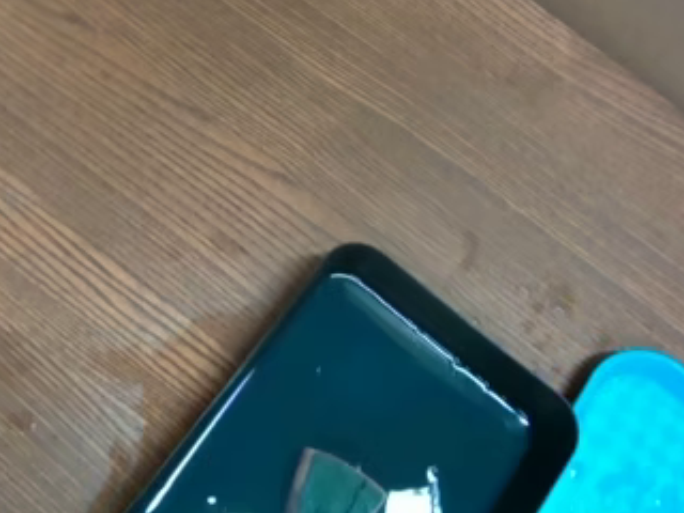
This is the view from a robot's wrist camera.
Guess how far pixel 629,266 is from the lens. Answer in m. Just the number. 0.538
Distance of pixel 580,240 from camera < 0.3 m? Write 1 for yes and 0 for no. 0
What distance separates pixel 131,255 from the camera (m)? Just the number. 0.424
